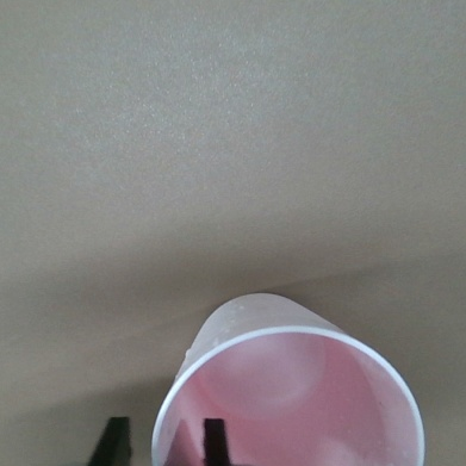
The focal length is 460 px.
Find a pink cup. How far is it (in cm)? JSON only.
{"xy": [314, 407], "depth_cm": 19.4}
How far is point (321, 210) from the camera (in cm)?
19.5
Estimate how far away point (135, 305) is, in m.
0.204
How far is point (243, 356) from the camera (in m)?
0.206
